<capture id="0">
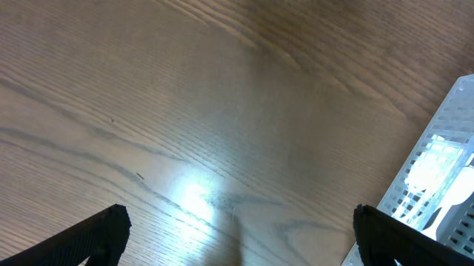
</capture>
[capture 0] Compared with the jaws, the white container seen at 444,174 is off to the right.
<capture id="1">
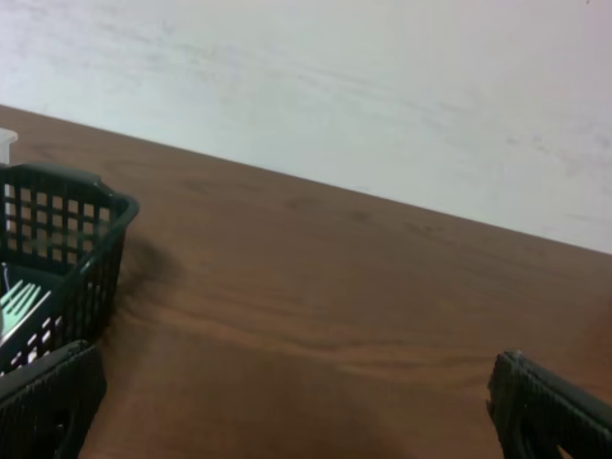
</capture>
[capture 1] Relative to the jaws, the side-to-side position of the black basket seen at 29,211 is 20.7 cm to the left.
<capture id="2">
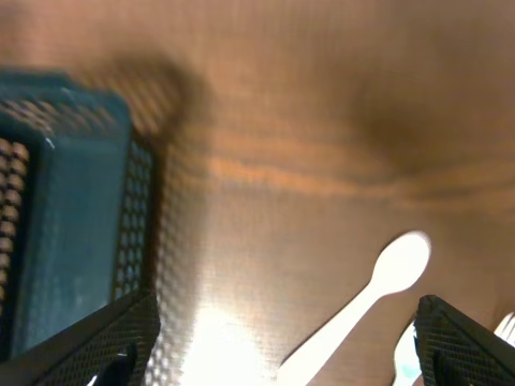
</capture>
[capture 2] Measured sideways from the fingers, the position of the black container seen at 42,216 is 20.1 cm to the left.
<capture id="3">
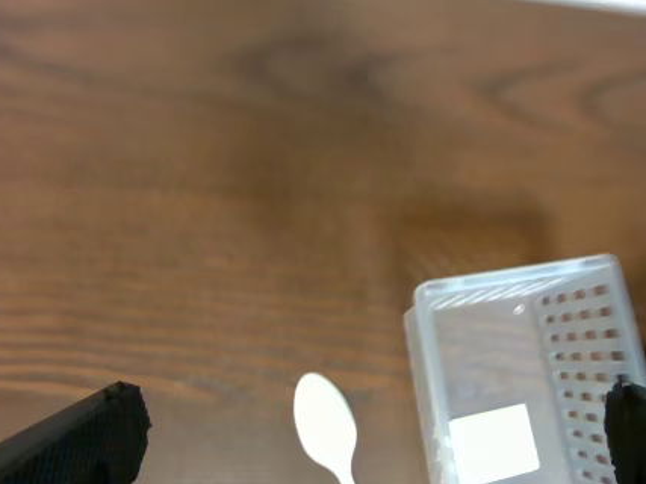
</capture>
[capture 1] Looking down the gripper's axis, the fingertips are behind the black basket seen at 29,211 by 22.3 cm.
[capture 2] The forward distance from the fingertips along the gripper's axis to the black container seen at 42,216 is 17.7 cm.
